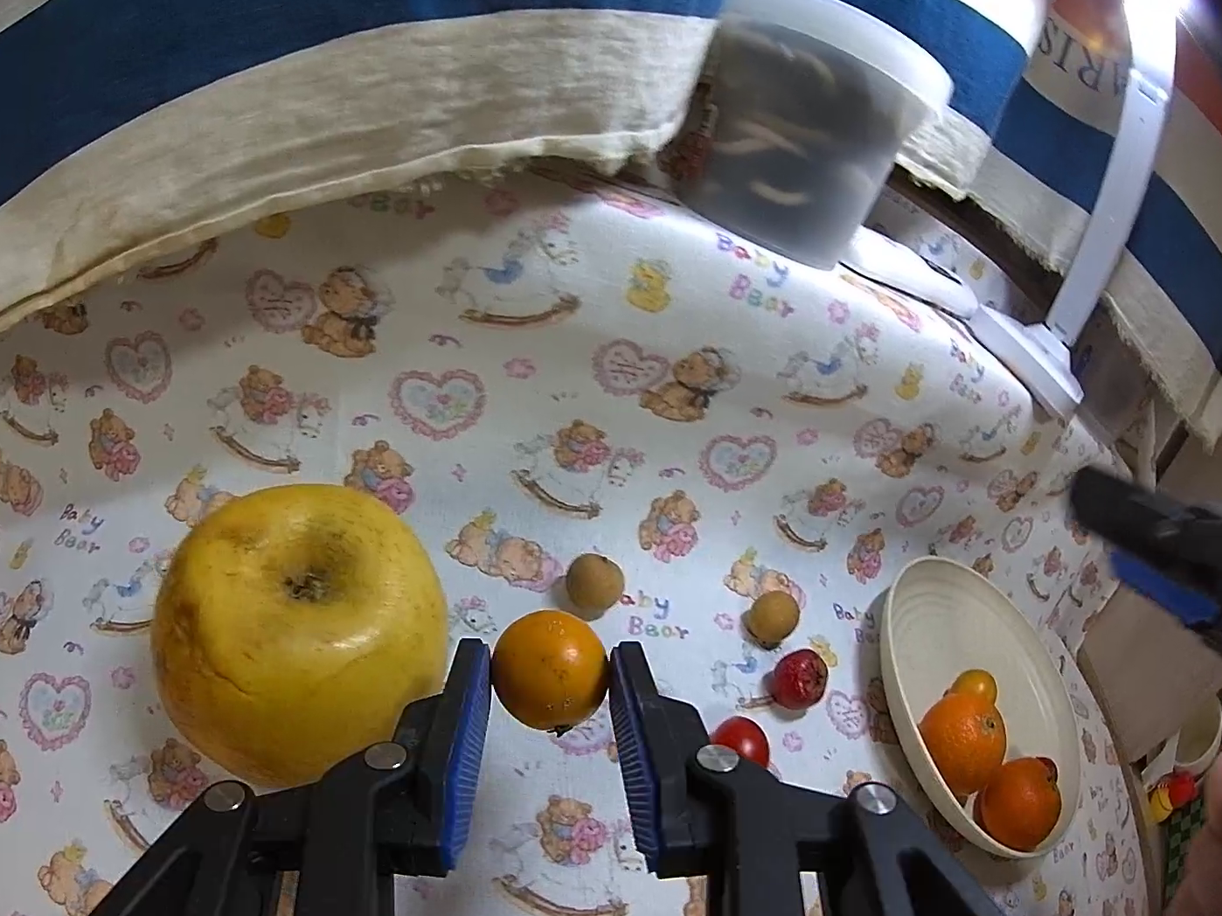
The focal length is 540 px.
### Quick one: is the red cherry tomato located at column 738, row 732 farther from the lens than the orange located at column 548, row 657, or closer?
farther

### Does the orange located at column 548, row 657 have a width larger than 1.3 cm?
yes

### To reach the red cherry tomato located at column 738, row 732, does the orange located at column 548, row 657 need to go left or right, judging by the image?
right

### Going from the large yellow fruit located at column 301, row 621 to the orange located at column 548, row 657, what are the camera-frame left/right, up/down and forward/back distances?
right: 5.7 cm, then down: 0.7 cm, then forward: 0.3 cm

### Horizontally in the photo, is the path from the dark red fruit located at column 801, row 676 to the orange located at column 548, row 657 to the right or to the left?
left

